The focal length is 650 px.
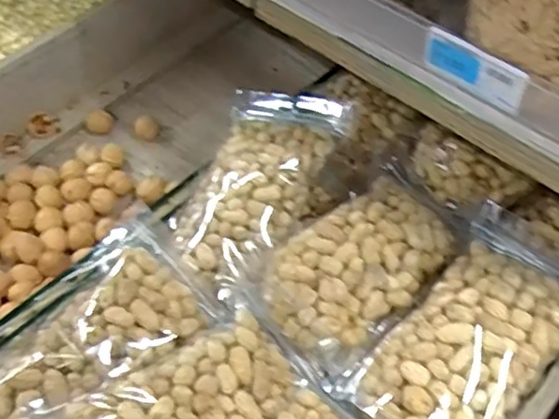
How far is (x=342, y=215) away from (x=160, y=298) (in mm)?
173

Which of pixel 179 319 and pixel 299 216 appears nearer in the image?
pixel 179 319

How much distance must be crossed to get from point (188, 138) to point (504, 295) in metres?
0.478

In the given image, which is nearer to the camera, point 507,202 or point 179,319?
point 179,319

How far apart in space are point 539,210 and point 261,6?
1.078 ft

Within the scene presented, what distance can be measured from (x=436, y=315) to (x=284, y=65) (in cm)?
52.7

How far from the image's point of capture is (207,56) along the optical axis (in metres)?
0.894

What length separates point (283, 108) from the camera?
2.264ft

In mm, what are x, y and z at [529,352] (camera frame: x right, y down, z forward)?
(187, 107, 483)

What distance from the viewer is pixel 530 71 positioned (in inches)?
16.65

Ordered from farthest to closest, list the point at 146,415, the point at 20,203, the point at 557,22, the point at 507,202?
1. the point at 20,203
2. the point at 507,202
3. the point at 146,415
4. the point at 557,22

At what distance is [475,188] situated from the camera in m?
0.592

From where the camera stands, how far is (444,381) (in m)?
0.472

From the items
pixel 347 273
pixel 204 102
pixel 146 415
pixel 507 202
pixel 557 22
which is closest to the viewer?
pixel 557 22

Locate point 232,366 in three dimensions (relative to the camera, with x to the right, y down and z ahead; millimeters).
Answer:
(-37, 123, 507)

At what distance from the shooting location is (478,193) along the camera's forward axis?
592mm

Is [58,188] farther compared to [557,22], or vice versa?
[58,188]

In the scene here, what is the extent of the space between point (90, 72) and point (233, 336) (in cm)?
50.2

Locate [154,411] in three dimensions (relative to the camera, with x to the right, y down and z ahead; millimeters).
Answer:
(-90, 145, 468)

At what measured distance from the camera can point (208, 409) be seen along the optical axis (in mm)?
472

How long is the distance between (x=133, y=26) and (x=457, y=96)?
56.4 cm

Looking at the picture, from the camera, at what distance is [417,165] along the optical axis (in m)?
0.639

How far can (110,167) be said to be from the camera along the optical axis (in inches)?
31.94
